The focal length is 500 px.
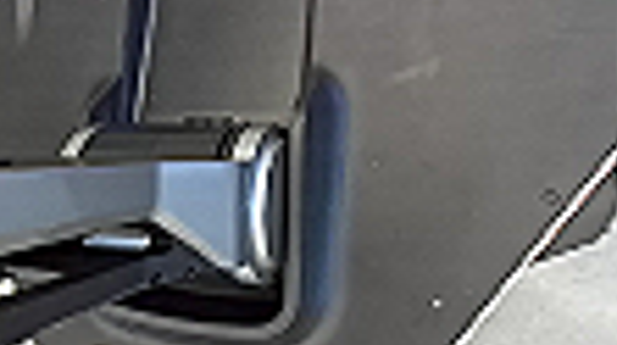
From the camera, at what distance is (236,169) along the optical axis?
0.324 m

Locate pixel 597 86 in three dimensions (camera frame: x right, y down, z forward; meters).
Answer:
(0.194, -0.058, 0.364)

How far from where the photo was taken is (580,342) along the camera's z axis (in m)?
0.634

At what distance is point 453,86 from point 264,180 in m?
0.160

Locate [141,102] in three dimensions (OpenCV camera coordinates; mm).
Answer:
(-170, -71, 502)

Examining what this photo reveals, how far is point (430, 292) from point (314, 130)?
0.488 ft

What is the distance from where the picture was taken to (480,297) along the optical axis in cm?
36.3

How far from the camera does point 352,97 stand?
40.1 centimetres

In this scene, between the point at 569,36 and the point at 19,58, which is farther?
the point at 19,58

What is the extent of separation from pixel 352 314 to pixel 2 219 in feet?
0.892

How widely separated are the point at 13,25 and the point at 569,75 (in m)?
0.530

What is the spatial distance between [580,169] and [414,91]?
12.4cm

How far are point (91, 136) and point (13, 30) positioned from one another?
23.8 cm

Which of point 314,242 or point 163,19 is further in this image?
point 163,19

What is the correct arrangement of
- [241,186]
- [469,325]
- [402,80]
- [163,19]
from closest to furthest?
[241,186] → [469,325] → [402,80] → [163,19]

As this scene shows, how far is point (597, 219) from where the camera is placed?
384mm

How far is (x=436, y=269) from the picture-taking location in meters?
0.372

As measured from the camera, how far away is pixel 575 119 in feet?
1.197

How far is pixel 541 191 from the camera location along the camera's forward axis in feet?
1.194

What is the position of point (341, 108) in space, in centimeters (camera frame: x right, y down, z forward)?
(2.5, -5.0, 40.1)

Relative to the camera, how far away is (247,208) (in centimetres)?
33.2

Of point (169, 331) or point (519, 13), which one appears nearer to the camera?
point (519, 13)

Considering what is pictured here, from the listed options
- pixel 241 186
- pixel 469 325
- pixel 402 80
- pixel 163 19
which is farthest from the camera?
pixel 163 19
